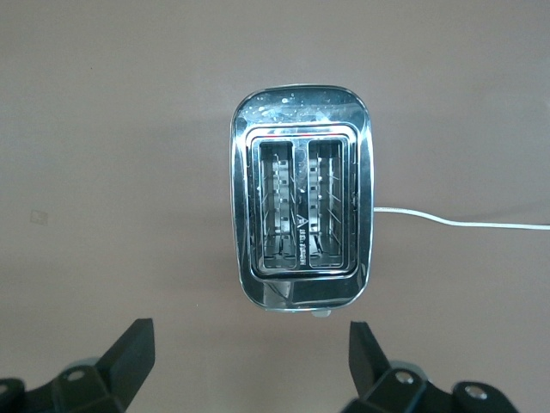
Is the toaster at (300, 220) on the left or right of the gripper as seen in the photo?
right

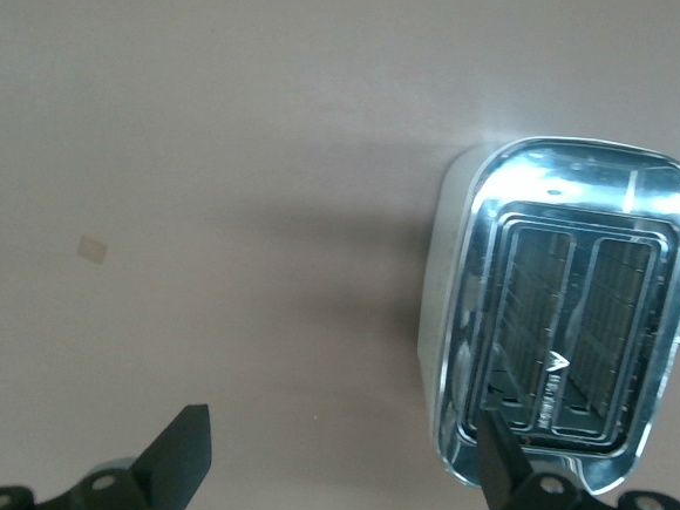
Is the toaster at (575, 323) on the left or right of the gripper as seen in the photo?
right

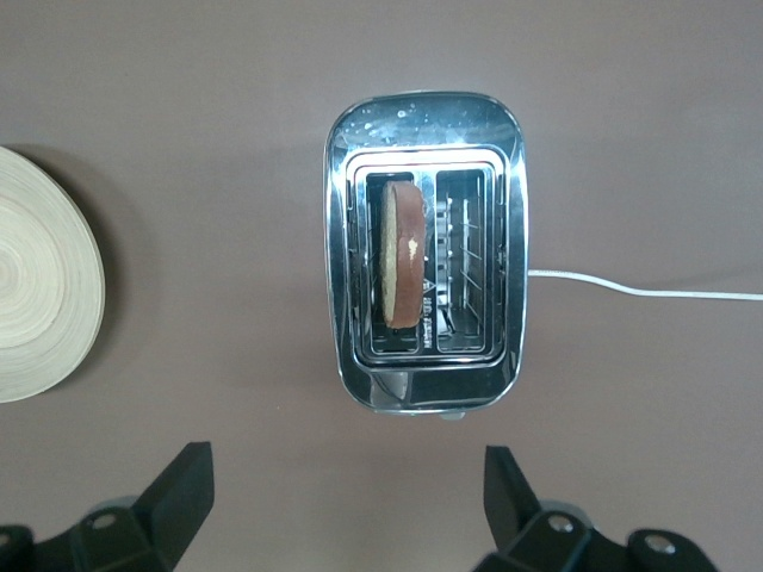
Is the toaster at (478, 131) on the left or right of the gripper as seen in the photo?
right

